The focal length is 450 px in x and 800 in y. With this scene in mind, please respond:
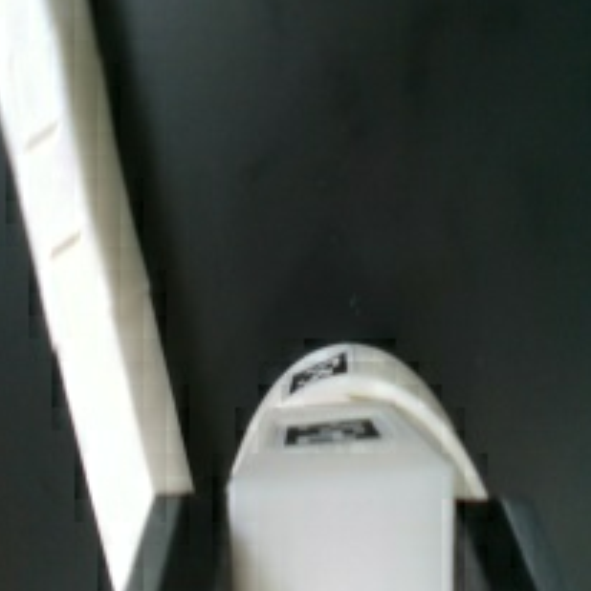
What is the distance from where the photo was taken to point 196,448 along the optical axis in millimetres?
179

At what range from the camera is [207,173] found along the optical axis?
0.565 feet

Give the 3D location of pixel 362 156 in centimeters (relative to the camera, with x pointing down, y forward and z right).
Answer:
(-2.9, 16.8, 2.5)

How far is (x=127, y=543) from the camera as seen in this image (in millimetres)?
149

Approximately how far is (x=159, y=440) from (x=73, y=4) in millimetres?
90

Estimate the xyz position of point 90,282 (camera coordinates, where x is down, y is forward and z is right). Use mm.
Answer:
(-2, 144, -64)

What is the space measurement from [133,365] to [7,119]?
0.057 m

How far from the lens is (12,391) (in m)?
0.182

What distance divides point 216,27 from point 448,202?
9.4 centimetres

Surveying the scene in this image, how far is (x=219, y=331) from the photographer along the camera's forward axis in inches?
6.91

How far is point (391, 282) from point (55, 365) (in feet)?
0.430

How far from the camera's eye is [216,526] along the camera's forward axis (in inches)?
3.16

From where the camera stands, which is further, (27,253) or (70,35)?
(27,253)

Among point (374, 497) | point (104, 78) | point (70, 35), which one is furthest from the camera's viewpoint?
point (104, 78)

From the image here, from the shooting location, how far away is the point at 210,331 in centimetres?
17.6

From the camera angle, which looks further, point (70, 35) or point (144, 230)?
point (144, 230)

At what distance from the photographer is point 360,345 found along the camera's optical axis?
172 mm

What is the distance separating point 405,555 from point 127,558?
105mm

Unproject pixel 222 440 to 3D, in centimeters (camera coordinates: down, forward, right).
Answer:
(3.2, 17.8, -2.9)

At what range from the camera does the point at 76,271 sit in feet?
0.474

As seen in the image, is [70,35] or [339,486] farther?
[70,35]

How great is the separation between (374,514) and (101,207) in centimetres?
11.3

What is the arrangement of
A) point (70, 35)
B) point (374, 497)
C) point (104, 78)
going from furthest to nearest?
point (104, 78), point (70, 35), point (374, 497)
